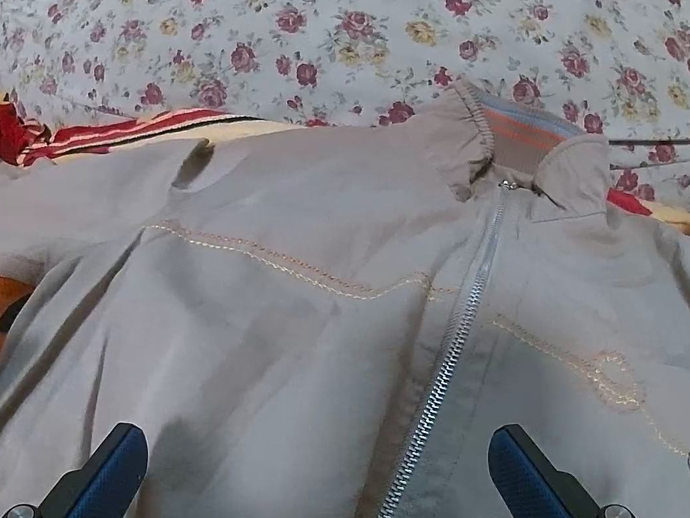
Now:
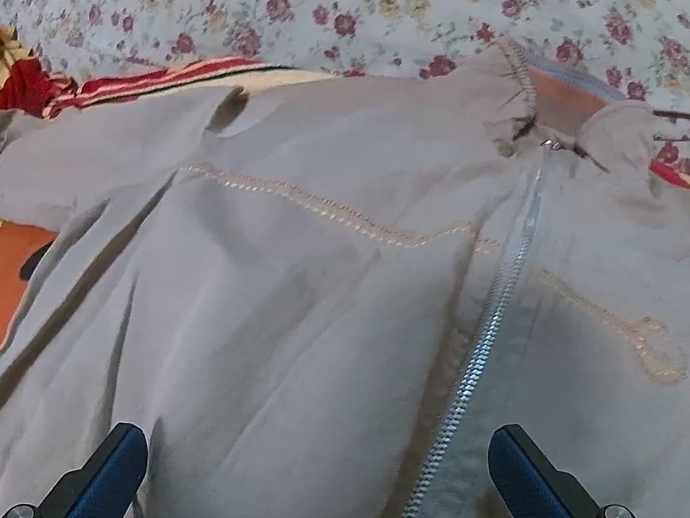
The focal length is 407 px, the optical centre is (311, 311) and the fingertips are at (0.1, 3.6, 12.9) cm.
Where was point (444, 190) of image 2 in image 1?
[400, 241]
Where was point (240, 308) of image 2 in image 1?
[205, 365]
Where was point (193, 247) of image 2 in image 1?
[160, 306]
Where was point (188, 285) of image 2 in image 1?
[156, 343]
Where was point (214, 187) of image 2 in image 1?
[180, 246]
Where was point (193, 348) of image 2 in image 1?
[162, 404]
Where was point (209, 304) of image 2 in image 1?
[175, 362]
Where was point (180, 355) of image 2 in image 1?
[150, 410]
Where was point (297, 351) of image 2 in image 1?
[259, 405]
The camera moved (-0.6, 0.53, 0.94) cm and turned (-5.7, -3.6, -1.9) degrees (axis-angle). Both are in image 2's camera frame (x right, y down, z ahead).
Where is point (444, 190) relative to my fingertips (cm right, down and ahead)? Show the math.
Match in image 1: (400, 241)
Lens distortion: too large to triangulate
Estimated depth ≈ 19.9 cm
Right of the camera ≈ 7.0 cm
Down from the camera ≈ -6.4 cm
Offset = (right, down, depth) - fingertips = (7.0, -6.4, 19.9) - (0.1, 3.6, 12.9) = (6.9, -10.0, 7.0) cm
Between the fingers? no
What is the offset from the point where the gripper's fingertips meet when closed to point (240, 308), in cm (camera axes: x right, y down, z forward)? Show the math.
Match in image 1: (205, 365)
Lens distortion: too large to triangulate
Estimated depth ≈ 14.3 cm
Right of the camera = (x - centre x) · depth / focal length = (240 - 311) · 14.3 / 407 = -2.5 cm
Down from the camera = (y - centre y) · depth / focal length = (308 - 311) · 14.3 / 407 = -0.1 cm
Offset = (right, down, depth) - fingertips = (-2.5, -0.1, 14.3) - (0.1, 3.6, 12.9) = (-2.6, -3.7, 1.4) cm
Between the fingers? no
